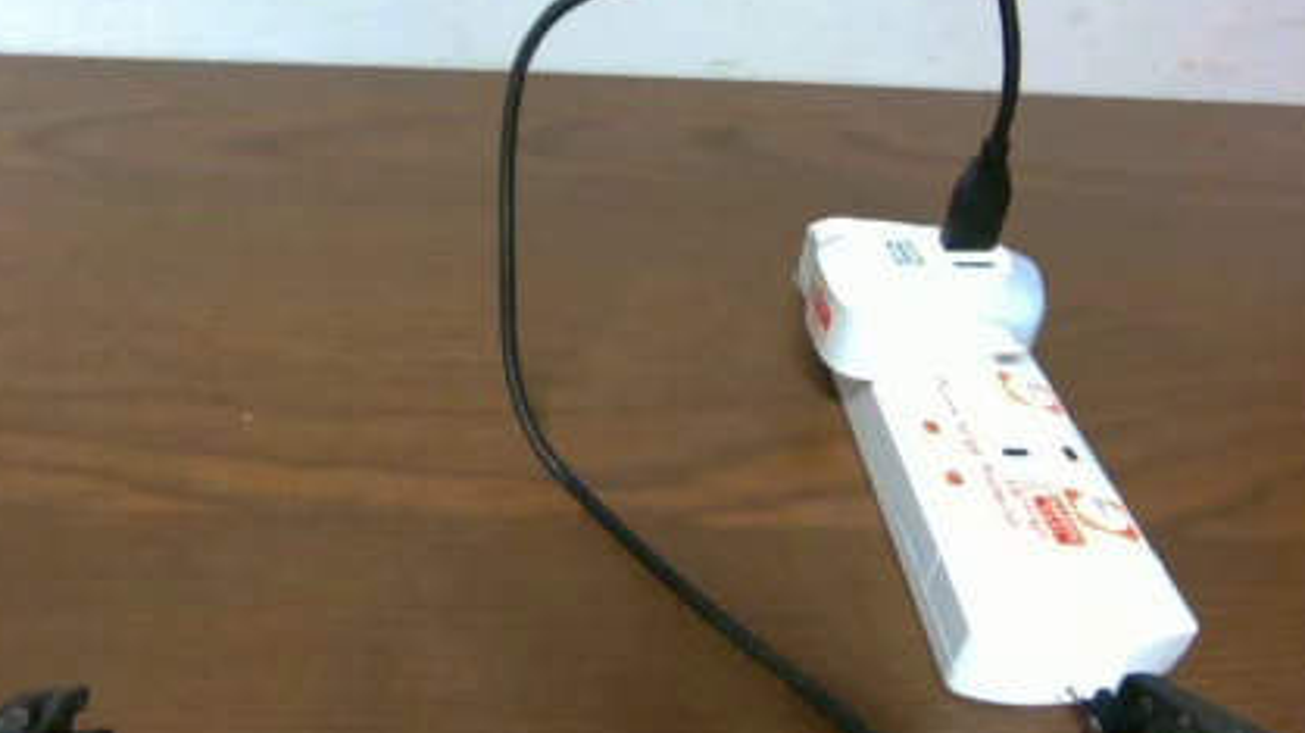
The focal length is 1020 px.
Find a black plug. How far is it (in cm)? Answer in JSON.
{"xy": [975, 213], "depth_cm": 30.7}
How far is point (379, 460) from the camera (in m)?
0.314
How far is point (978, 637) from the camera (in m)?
0.241
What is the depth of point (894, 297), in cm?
30.1
